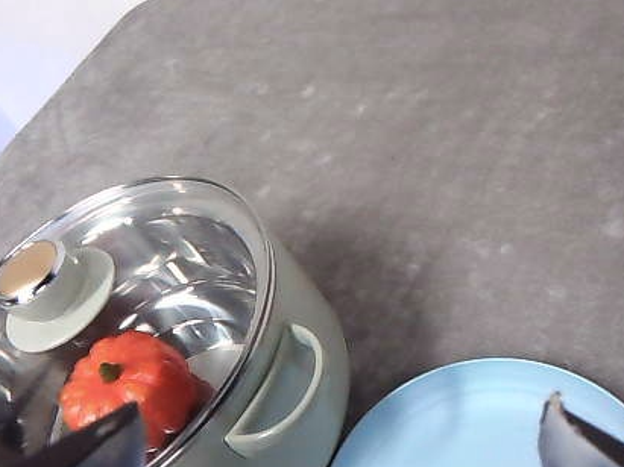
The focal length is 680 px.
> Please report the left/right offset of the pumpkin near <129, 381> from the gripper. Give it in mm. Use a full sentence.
Lining my fingers up with the pumpkin near <129, 381> takes a sideways move of 128mm left.
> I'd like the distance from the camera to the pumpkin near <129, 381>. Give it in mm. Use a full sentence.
Relative to the camera, the pumpkin near <129, 381> sits at a depth of 412mm.
